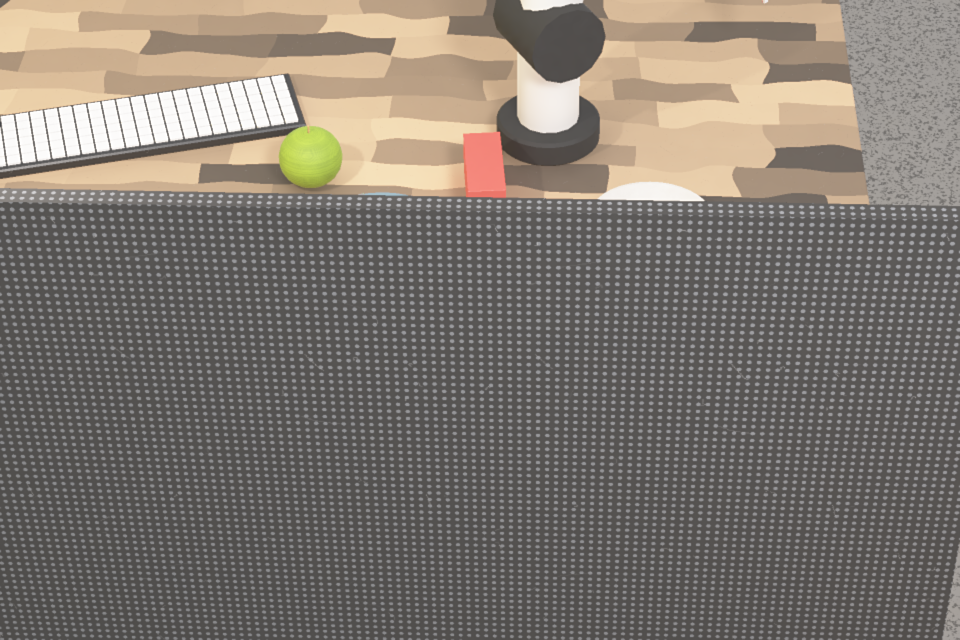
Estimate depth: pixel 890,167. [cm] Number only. 423
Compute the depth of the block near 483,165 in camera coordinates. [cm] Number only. 269
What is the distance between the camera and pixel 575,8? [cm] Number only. 266
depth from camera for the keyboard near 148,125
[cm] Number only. 284
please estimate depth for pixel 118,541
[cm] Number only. 213
